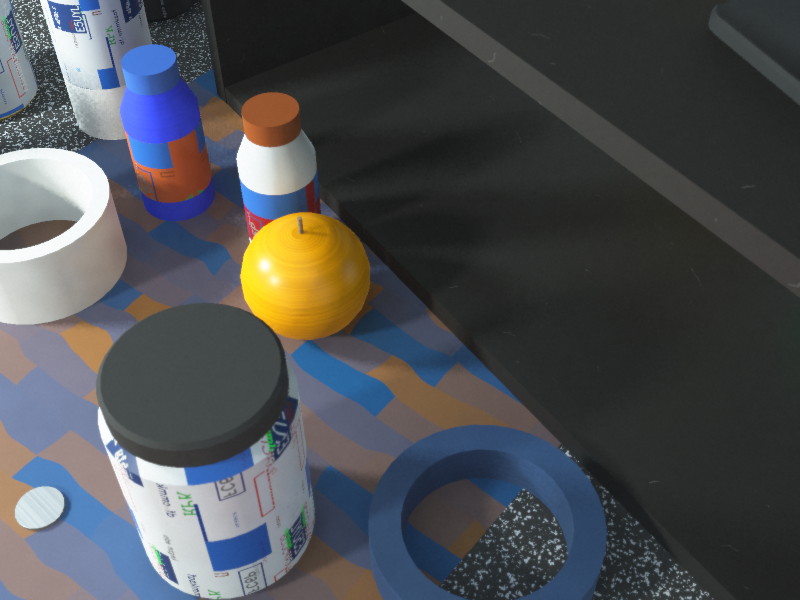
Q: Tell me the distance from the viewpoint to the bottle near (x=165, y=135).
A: 0.567 metres
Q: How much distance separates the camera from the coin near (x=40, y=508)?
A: 0.475 metres
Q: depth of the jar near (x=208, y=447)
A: 0.363 metres
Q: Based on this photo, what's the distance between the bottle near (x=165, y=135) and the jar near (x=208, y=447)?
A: 0.258 metres
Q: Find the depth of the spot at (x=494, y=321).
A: 0.538 metres
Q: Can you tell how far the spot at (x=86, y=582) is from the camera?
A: 0.451 metres
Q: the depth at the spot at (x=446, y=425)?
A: 0.508 metres
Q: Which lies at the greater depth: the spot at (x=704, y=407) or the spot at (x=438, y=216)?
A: the spot at (x=438, y=216)
